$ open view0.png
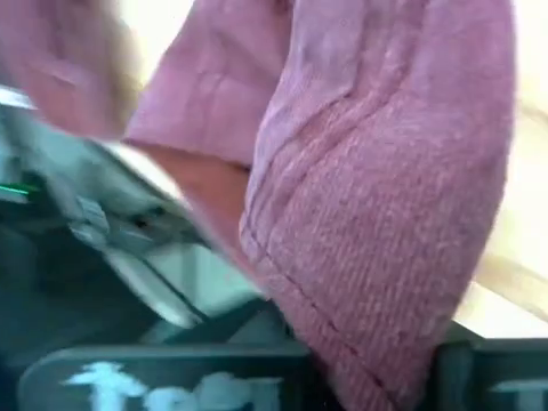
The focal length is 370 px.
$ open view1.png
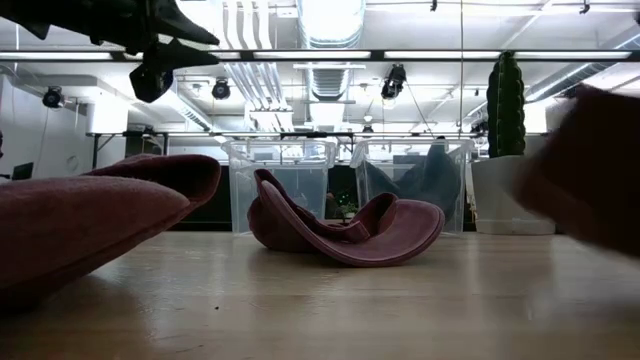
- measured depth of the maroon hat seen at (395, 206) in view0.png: 7.1 cm
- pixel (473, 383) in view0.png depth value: 3.5 cm
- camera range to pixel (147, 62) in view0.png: 31.7 cm
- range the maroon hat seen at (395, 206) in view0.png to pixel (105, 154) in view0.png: 43.4 cm
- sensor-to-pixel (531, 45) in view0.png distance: 12.9 cm
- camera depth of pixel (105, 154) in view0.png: 44.2 cm
